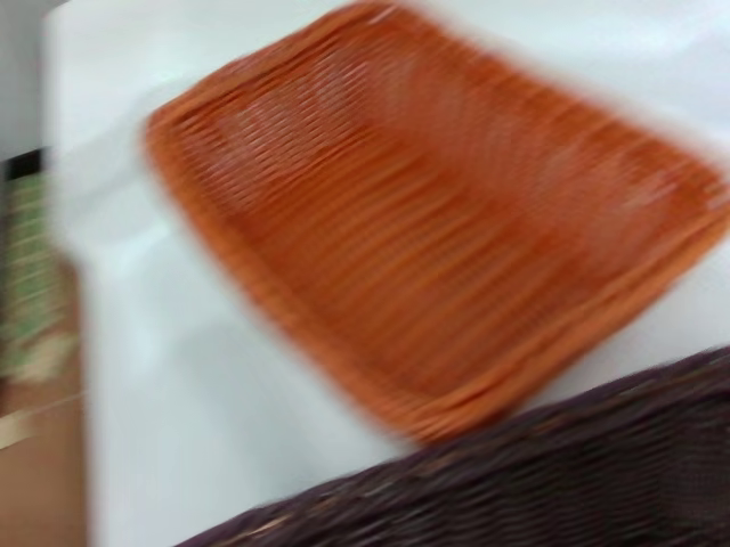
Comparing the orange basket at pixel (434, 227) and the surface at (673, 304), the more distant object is the orange basket at pixel (434, 227).
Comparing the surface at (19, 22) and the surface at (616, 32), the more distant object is the surface at (19, 22).
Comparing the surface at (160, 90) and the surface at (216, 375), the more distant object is the surface at (160, 90).
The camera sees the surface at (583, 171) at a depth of 41.0 cm.
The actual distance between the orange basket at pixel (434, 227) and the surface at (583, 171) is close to 10.3 cm.
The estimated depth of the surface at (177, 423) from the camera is 40.6 cm.
